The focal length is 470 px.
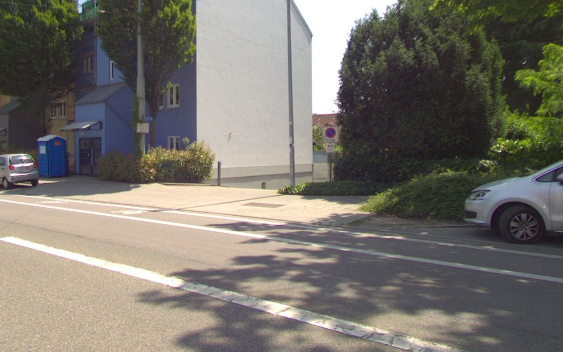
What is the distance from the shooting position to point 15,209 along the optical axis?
1158 cm

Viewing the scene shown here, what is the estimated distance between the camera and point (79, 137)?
24.8 m

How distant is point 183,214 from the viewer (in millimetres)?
11629

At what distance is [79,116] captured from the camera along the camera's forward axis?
81.2 ft

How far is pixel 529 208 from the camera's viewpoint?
8494mm

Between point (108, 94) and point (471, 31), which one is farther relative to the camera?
point (108, 94)

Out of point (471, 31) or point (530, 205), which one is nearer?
point (530, 205)

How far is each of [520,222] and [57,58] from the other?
80.4 feet

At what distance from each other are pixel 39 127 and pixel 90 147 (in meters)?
5.96

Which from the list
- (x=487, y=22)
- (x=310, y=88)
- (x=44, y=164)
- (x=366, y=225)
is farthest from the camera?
(x=310, y=88)

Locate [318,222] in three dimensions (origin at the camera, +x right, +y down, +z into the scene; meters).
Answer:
(0.77, 0.98, 10.68)

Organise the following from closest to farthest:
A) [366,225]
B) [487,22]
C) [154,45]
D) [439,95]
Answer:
[366,225]
[487,22]
[439,95]
[154,45]

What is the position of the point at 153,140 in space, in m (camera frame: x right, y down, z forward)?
(-6.17, -1.64, 22.01)

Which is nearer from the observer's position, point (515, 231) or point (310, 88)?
point (515, 231)

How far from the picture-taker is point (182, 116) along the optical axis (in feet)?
77.8

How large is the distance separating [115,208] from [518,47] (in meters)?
23.4

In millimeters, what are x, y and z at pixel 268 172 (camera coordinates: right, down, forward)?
(-862, -218, 28564)

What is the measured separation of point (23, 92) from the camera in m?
26.1

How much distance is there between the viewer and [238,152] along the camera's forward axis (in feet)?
85.5

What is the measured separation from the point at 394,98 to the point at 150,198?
30.6 feet

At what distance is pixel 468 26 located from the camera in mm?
12922

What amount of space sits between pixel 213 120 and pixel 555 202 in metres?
18.1

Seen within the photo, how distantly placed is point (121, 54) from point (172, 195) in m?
8.38
